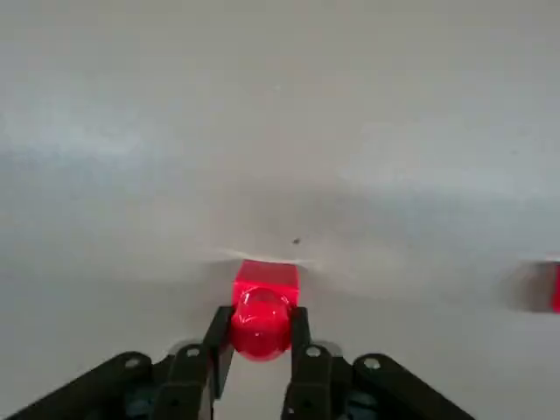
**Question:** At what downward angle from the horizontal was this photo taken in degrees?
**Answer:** 85

